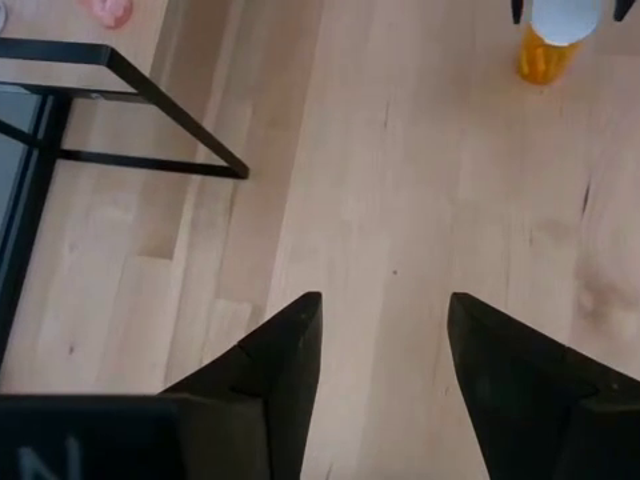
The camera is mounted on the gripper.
1. In this picture, how far from the camera is the surface at <34, 172>?
1: 42 cm
2: 25 cm
3: 69 cm
1
2. Which of the bottle seen at <542, 50> and the surface at <126, 183> is at the greater distance from the camera?
1: the bottle seen at <542, 50>
2: the surface at <126, 183>
2
3. How much is the distance from the bottle seen at <542, 50> to the surface at <34, 172>?
1: 29 cm
2: 71 cm
3: 45 cm
3
